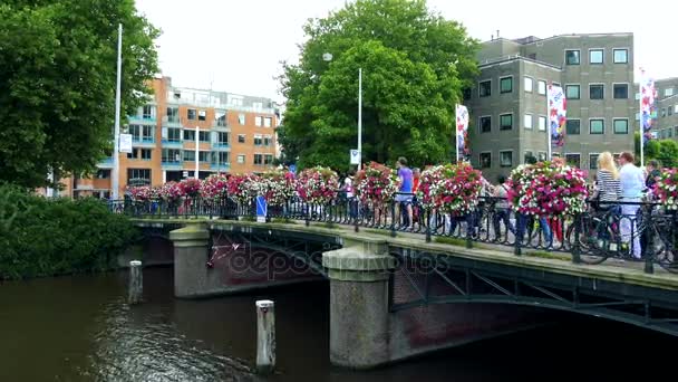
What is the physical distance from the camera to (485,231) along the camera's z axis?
1082 cm

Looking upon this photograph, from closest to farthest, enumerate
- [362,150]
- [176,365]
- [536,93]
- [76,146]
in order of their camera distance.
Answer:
[176,365] → [76,146] → [362,150] → [536,93]

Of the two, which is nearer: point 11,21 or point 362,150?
point 11,21

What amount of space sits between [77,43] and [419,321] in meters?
20.0

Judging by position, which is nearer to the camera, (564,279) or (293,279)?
(564,279)

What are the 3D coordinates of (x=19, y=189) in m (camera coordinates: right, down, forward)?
(-13.67, -0.07, 24.70)

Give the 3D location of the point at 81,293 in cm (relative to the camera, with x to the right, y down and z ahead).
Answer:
(-954, 379, 2142)

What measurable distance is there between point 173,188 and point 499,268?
65.4 ft

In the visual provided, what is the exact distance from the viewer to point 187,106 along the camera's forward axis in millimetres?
72062

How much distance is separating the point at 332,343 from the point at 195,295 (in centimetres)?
962

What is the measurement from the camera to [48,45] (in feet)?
76.3

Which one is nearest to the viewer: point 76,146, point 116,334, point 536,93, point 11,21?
point 116,334

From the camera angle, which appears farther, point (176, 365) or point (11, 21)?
point (11, 21)

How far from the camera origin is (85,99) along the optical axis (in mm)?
25500

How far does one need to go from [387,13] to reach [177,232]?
839 inches

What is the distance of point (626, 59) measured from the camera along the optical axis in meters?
45.0

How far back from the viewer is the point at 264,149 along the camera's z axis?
78.9 m

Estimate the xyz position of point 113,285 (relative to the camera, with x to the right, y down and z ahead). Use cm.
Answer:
(-912, 381, 2331)

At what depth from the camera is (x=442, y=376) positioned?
1223 cm

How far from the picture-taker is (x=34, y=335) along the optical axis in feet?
50.8

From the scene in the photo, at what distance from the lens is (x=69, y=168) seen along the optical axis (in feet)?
88.1

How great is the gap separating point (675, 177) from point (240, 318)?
13.6 metres

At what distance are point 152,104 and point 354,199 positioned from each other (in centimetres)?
5928
